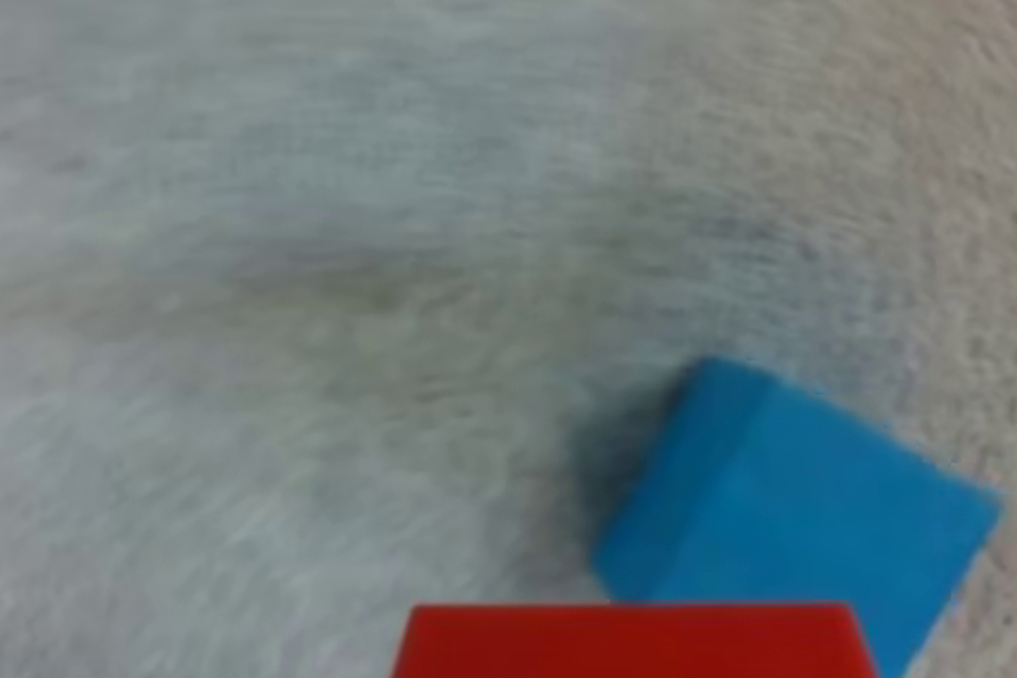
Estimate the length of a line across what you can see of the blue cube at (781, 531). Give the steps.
True size ≈ 5.4 cm
Endpoints: (647, 458), (937, 617)
Size in pixels = √((937 − 647)² + (617 − 458)²) = 331 px
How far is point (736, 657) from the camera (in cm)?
10.1
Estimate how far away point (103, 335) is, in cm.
20.3
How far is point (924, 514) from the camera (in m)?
0.187
